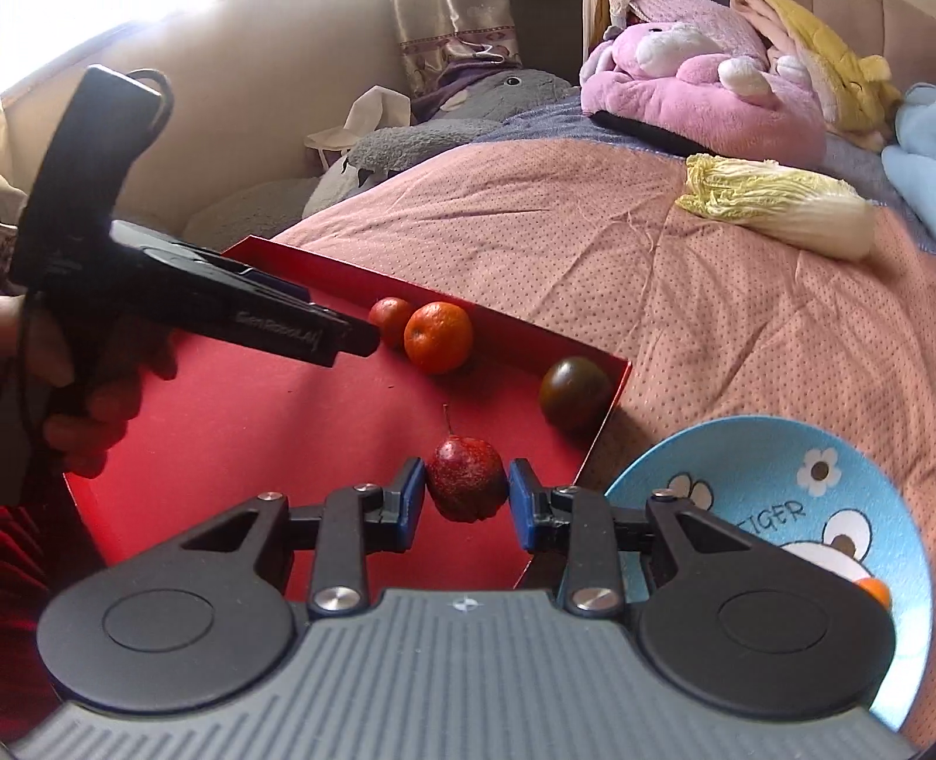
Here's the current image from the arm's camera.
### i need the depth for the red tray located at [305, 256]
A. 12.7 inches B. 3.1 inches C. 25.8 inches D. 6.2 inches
A

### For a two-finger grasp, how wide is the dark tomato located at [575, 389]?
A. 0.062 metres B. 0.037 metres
B

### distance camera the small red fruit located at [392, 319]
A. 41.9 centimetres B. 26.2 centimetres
B

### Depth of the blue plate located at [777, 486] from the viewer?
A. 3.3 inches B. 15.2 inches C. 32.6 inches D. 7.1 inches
D

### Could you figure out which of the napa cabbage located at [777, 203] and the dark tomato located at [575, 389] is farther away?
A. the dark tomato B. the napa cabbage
B

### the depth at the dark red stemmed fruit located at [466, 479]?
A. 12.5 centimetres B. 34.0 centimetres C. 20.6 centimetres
A

